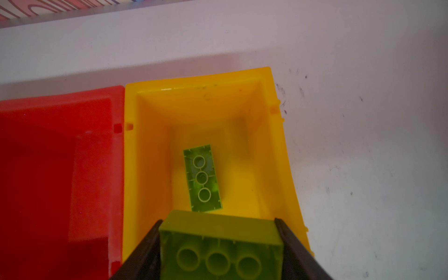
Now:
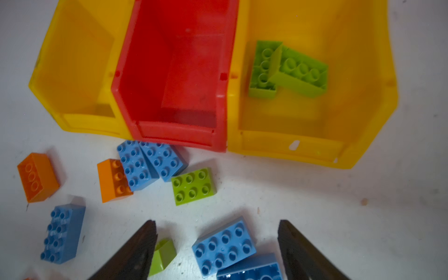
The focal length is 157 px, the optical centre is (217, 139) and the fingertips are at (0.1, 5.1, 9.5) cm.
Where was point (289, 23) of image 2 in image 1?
[203, 118]
